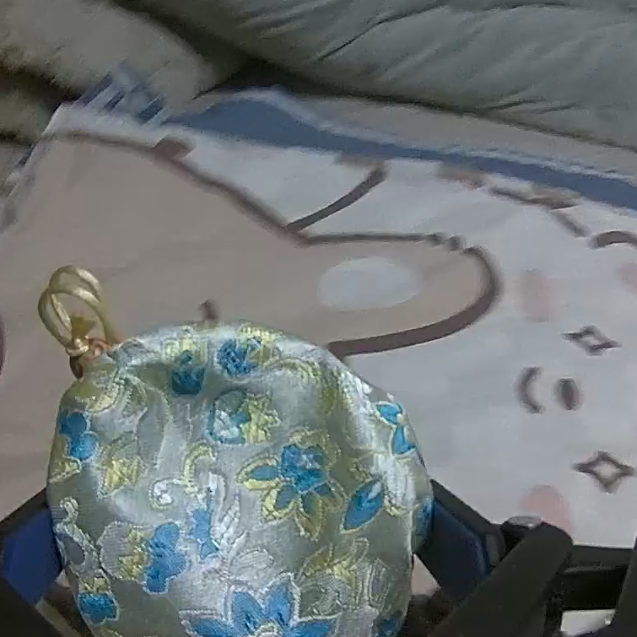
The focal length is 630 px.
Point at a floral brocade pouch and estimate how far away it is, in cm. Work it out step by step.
Pixel: (240, 495)
Endpoints: (49, 468), (421, 460)
Apparent size = √((421 - 49)² + (468 - 460)²) = 372 px
True size ≈ 7.5 cm
Depth = focal length · true size / apparent size = 630 · 7.5 / 372 = 12.7 cm
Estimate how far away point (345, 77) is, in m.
0.599
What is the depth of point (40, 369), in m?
0.350
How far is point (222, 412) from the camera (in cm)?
12.5
